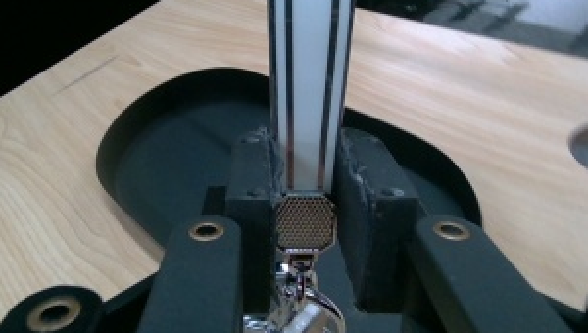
the surface at x=583, y=118 vs the surface at x=440, y=0 nearer camera: The surface at x=583, y=118
the surface at x=440, y=243 distance to camera: 6.9 centimetres
closer one (the lanyard, the surface at x=520, y=330): The surface at x=520, y=330
